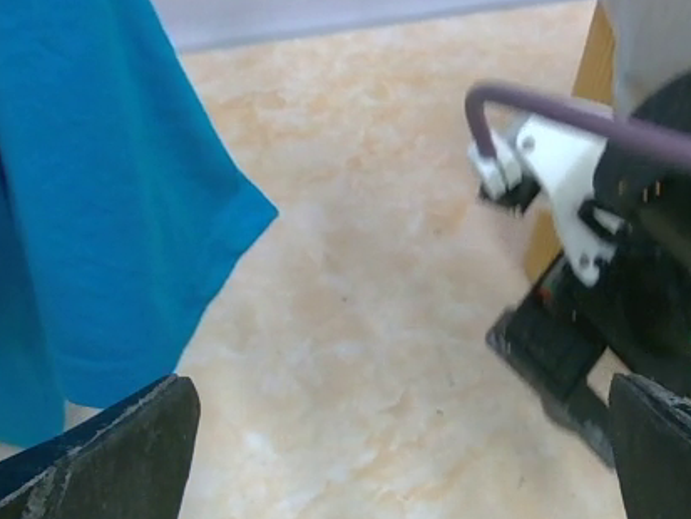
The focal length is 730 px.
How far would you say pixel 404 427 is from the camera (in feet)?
1.523

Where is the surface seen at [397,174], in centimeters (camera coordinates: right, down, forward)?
(4.4, -7.0, 60.5)

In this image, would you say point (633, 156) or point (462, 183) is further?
point (462, 183)

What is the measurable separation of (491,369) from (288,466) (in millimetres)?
154

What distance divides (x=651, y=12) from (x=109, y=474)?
0.299 meters

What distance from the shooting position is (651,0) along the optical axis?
0.309 metres

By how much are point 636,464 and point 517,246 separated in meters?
0.449

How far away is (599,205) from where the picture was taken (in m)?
0.246

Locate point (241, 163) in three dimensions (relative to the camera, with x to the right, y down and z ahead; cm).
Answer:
(-8.3, -7.8, 60.4)

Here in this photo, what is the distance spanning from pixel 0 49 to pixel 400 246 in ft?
1.301

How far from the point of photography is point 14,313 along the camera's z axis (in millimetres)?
304

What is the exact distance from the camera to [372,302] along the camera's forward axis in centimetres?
52.5

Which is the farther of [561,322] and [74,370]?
[561,322]

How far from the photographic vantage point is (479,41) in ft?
2.396

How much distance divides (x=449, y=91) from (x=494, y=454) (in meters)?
0.361

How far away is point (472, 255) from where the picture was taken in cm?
55.7

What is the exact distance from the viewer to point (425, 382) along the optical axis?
48.5cm

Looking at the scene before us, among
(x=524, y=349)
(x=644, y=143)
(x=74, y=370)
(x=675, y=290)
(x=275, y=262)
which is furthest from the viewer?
(x=275, y=262)

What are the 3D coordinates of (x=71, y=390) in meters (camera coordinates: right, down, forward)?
(-0.093, 0.045, 0.251)

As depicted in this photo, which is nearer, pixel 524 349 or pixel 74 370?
pixel 74 370

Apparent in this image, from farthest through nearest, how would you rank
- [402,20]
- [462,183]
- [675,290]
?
[402,20] → [462,183] → [675,290]

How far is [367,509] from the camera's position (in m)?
0.429

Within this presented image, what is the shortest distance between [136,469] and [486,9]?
29.66 inches
